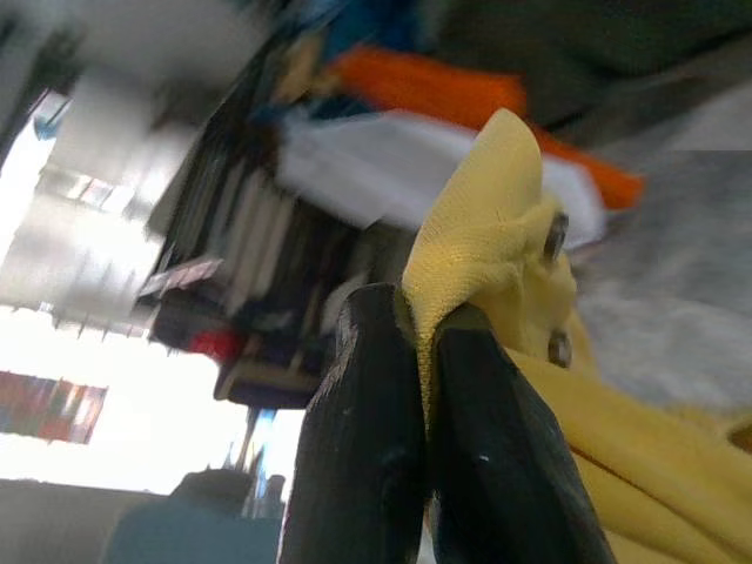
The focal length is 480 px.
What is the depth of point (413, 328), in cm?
7.5
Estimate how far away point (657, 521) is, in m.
0.090
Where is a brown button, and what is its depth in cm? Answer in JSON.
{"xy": [555, 241], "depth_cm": 12.0}
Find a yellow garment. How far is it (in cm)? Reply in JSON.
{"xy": [670, 487], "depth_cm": 9.1}
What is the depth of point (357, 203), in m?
0.967
